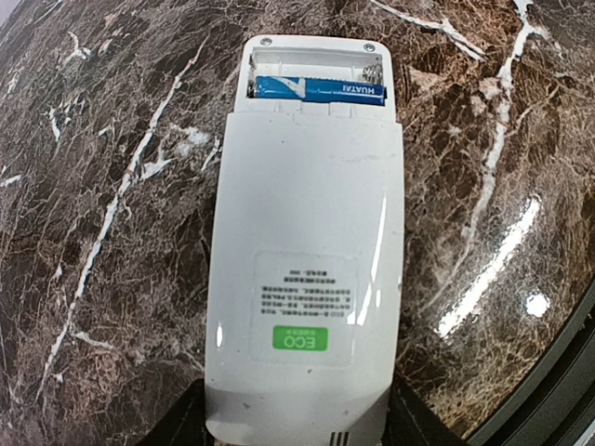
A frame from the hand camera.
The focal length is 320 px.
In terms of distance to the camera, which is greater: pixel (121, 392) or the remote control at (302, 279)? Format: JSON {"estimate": "pixel (121, 392)"}
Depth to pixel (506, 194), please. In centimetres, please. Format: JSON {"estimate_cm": 11.7}
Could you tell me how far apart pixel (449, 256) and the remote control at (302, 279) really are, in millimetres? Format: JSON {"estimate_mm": 71}
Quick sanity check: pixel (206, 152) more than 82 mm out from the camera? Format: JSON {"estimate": true}
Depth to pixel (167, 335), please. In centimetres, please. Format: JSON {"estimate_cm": 14.1}
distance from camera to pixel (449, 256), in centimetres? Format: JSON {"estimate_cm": 11.9}
